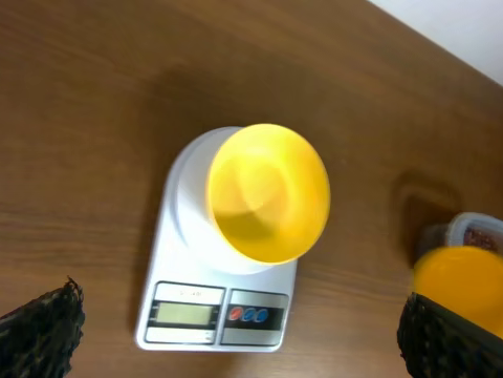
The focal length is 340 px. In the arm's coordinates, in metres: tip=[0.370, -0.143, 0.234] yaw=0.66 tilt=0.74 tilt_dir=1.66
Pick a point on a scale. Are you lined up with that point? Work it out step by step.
Scale: pixel (215, 308)
Going straight down, the gripper lands at: (125, 260)
Offset right in the picture ≈ 0.082 m
Offset up in the picture ≈ -0.045 m
Picture right, in the arm's axes = (cos(yaw), sin(yaw)) = (cos(0.66), sin(0.66)) = (0.790, 0.613)
Picture up, in the arm's axes = (-sin(yaw), cos(yaw)) = (-0.613, 0.790)
Move = offset right × picture right + offset up × picture up = 0.082 × (0.790, 0.613) + (-0.045) × (-0.613, 0.790) = (0.092, 0.015) m
Target = tip + move = (0.370, -0.143) + (0.092, 0.015) = (0.462, -0.128) m
Distance to move = √(0.092² + 0.015²) = 0.093 m
Lined up (within 0.02 m)? 0.093 ≥ 0.02, so no
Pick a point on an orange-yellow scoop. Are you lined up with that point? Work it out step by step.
Orange-yellow scoop: pixel (268, 188)
Going straight down, the gripper lands at: (125, 260)
Offset right in the picture ≈ 0.125 m
Offset up in the picture ≈ 0.071 m
Picture right, in the arm's axes = (cos(yaw), sin(yaw)) = (cos(0.66), sin(0.66)) = (0.790, 0.613)
Picture up, in the arm's axes = (-sin(yaw), cos(yaw)) = (-0.613, 0.790)
Move = offset right × picture right + offset up × picture up = 0.125 × (0.790, 0.613) + 0.071 × (-0.613, 0.790) = (0.055, 0.133) m
Target = tip + move = (0.370, -0.143) + (0.055, 0.133) = (0.425, -0.010) m
Distance to move = √(0.055² + 0.133²) = 0.144 m
Lined up (within 0.02 m)? 0.144 ≥ 0.02, so no
